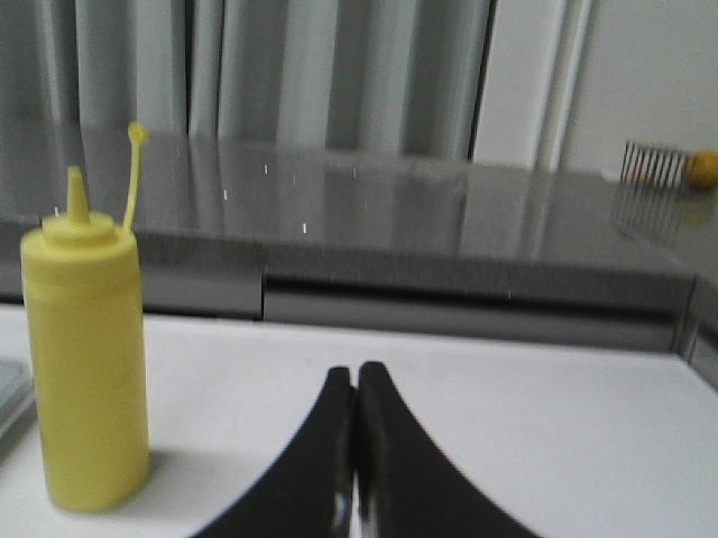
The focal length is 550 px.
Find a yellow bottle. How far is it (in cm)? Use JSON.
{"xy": [81, 263], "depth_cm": 30.3}
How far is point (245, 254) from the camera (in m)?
0.575
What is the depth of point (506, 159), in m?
1.159
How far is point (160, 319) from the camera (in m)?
0.599
